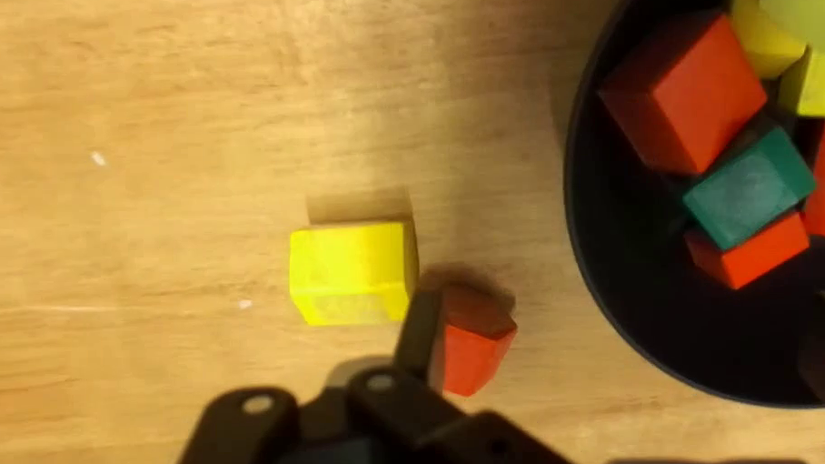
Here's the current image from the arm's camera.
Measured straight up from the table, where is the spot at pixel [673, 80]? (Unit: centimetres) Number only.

4.7

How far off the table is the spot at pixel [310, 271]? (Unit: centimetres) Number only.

3.6

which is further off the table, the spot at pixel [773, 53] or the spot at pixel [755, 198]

spot at pixel [755, 198]

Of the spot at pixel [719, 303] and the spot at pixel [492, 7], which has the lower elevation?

spot at pixel [492, 7]

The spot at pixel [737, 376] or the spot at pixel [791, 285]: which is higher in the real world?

spot at pixel [737, 376]

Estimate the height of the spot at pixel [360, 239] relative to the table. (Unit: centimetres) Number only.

2.9

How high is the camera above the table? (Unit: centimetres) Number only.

24.7

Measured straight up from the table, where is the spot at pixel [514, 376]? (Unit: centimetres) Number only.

0.0

